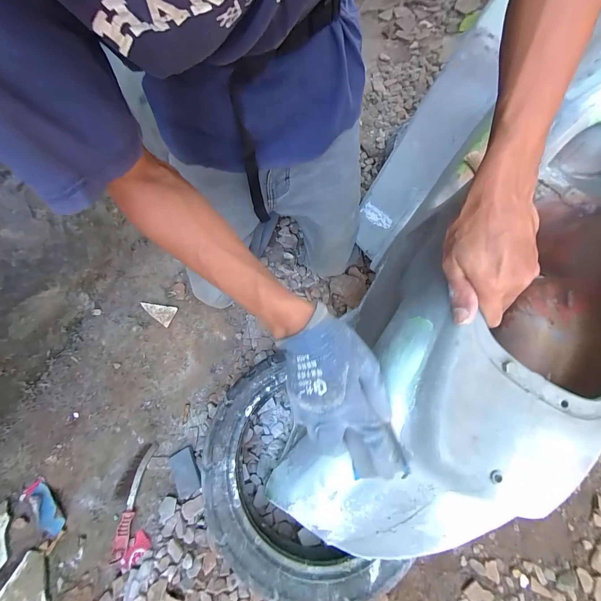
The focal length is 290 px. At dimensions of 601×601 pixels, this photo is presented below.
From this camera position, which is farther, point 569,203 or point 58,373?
point 58,373

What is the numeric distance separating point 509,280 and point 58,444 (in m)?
0.925

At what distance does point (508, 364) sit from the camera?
295 millimetres

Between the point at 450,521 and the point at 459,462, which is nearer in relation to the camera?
the point at 459,462

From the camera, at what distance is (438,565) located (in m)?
0.590

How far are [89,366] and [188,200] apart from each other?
2.063 ft

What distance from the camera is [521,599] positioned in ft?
1.825

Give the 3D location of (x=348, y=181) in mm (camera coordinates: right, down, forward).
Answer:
(98, -243, 585)

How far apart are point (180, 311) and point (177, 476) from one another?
403 millimetres

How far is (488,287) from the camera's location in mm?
284

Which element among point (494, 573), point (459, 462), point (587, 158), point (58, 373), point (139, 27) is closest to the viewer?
point (139, 27)

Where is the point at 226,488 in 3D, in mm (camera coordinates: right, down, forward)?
(-140, 355, 543)

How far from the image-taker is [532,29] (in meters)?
0.245

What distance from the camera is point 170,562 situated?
1.990ft

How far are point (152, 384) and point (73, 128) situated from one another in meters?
0.654

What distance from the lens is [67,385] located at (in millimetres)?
698

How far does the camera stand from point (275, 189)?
0.566 m

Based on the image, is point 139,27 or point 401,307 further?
point 401,307

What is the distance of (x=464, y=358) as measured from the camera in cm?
29.8

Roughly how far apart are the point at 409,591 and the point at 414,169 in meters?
0.960

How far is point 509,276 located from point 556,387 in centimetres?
13.7

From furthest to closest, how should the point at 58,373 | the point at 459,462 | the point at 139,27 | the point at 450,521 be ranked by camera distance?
the point at 58,373 > the point at 450,521 > the point at 459,462 > the point at 139,27

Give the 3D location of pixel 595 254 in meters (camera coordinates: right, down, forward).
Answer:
(0.469, -0.073, 0.457)
